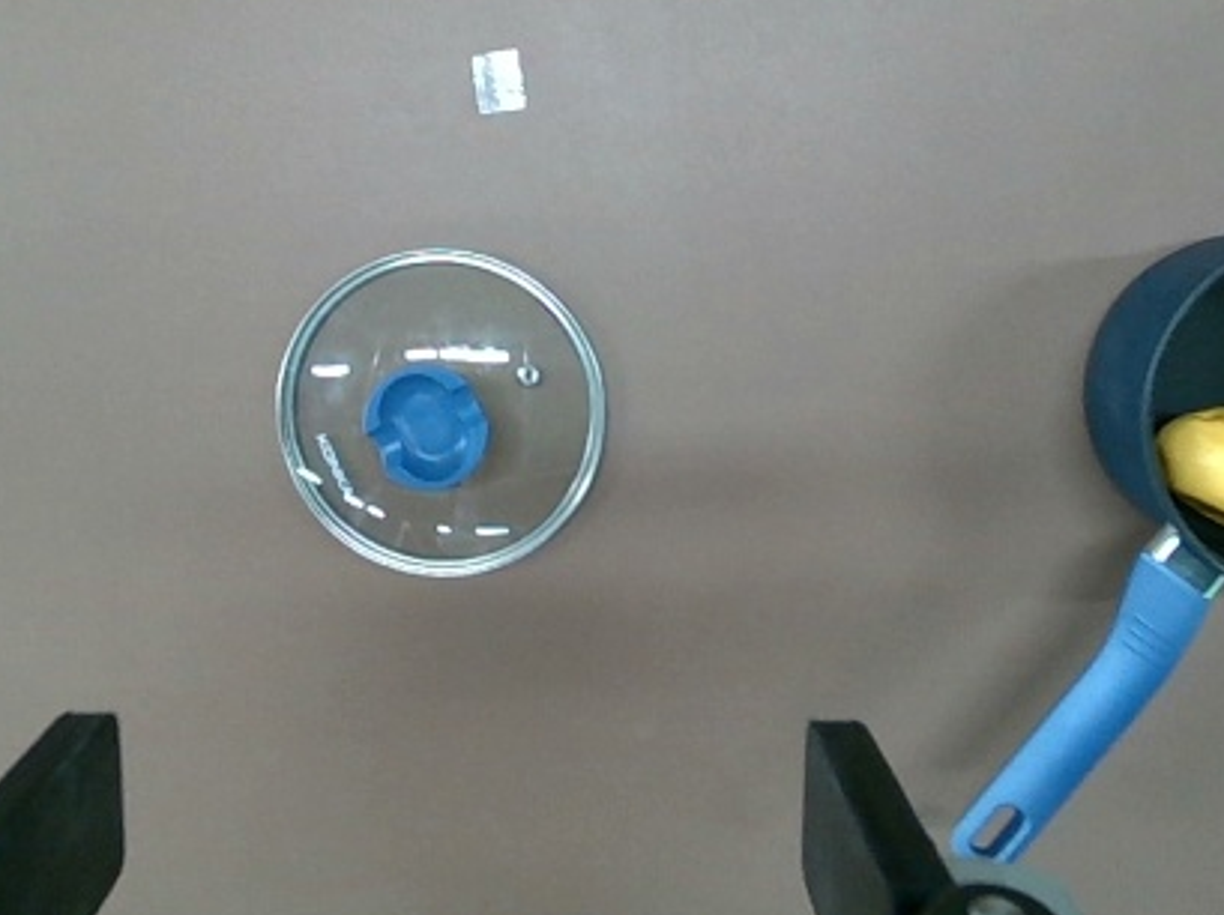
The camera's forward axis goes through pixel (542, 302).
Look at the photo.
**Question:** How many inches is the small white scrap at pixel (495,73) from the camera along each axis? The axes are x forward, y left, z up; give signed x, y, z.
**Answer:** 23.4, 0.9, 4.6

**Question:** xyz of the blue knob relative to the camera, in inches, axes x forward, y left, z up.
**Answer:** 22.0, 2.1, -2.3

